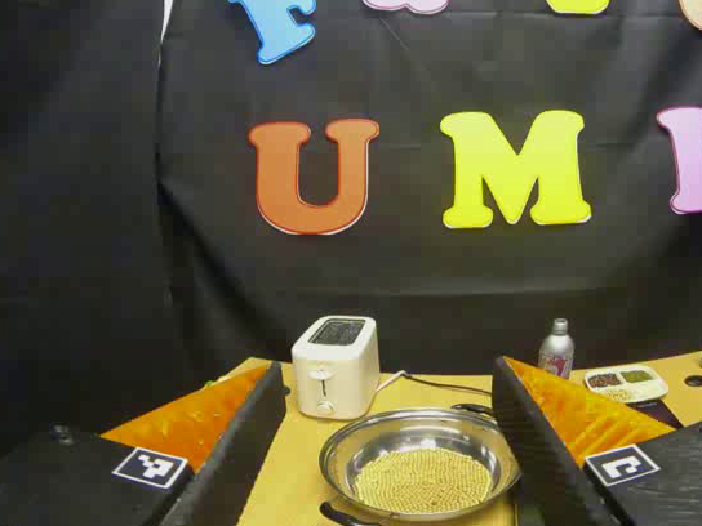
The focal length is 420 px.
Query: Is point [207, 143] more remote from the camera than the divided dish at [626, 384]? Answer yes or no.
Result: Yes
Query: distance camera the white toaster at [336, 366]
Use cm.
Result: Its depth is about 62.7 cm.
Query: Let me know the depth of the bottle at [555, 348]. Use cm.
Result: 60.5 cm, roughly.
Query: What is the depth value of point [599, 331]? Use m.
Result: Somewhere near 0.822 m.
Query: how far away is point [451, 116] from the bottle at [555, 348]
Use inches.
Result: My estimate is 23.8 in.
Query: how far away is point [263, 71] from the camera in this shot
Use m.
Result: I'd say 0.905 m.
